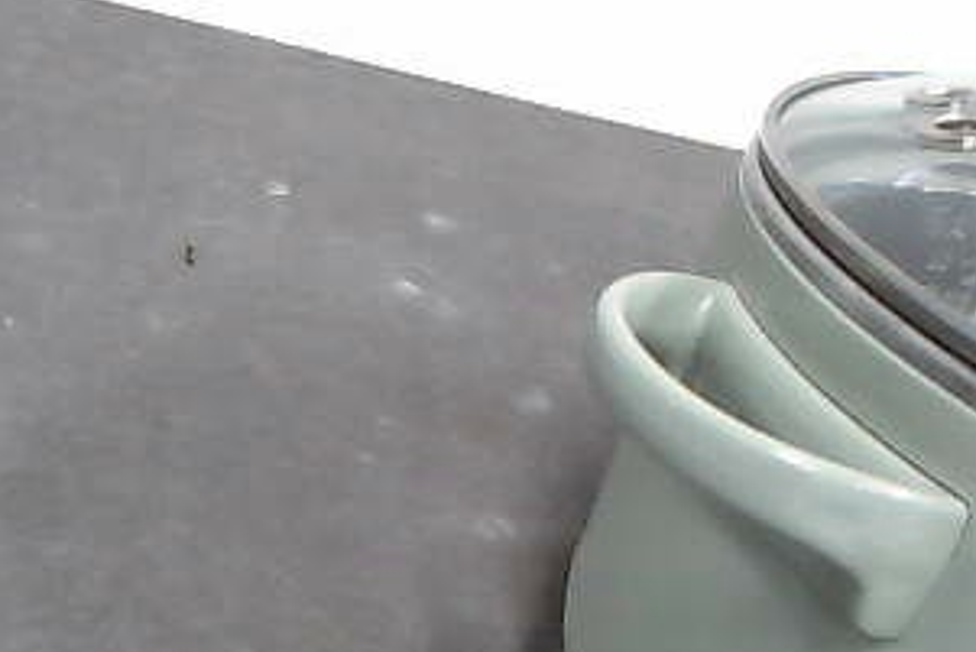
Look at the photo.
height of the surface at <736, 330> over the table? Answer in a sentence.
Its height is 113 millimetres.
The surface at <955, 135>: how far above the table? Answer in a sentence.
Its height is 134 millimetres.
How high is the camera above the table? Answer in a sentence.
The camera is at 209 millimetres.
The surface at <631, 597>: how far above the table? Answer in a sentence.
Its height is 53 millimetres.
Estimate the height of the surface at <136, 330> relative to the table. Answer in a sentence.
Its height is 0 millimetres.
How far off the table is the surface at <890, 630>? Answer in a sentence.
It's 93 millimetres up.
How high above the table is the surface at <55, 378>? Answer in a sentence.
It's 0 millimetres up.
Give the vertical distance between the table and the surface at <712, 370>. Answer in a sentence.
It's 106 millimetres up.
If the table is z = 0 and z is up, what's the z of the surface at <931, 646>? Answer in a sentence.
Its height is 94 millimetres.
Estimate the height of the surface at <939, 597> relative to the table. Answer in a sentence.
It's 101 millimetres up.
